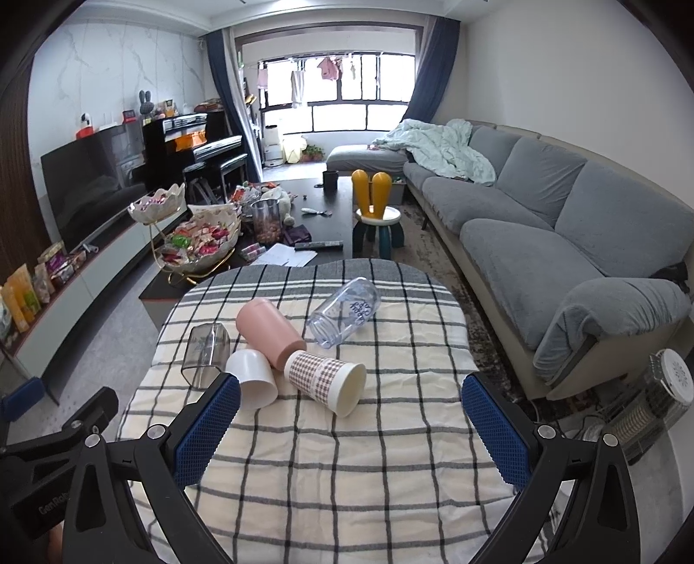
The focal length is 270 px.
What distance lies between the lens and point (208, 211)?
31.46 inches

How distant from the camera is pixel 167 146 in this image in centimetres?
165.1

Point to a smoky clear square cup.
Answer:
(205, 355)

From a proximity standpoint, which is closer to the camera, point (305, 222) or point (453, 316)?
point (453, 316)

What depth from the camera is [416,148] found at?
202.3 cm

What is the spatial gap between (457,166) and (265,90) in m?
3.63

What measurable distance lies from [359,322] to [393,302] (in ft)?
0.37

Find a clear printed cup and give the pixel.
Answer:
(347, 311)

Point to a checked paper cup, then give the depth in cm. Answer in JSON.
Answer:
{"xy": [328, 376], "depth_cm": 30.4}

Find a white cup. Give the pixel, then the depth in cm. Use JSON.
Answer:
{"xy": [254, 378], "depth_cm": 29.7}

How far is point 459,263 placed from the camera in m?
1.22

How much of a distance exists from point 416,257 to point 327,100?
3.79 m

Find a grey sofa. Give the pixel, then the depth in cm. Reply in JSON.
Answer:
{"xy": [542, 226], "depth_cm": 110.6}

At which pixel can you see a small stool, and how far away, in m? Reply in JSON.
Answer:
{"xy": [378, 221], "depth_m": 1.388}

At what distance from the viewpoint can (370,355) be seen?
40.4 centimetres

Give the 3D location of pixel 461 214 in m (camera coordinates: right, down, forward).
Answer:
(0.525, -0.399, 1.151)

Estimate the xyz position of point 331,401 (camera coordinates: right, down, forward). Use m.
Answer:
(-0.022, 0.119, 0.292)

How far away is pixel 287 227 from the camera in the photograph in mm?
951

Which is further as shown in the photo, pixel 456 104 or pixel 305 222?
pixel 456 104

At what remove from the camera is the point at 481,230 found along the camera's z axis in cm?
97.9

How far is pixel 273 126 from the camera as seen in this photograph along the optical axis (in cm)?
378.8

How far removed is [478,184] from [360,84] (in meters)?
3.37

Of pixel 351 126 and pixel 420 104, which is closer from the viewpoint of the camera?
pixel 420 104
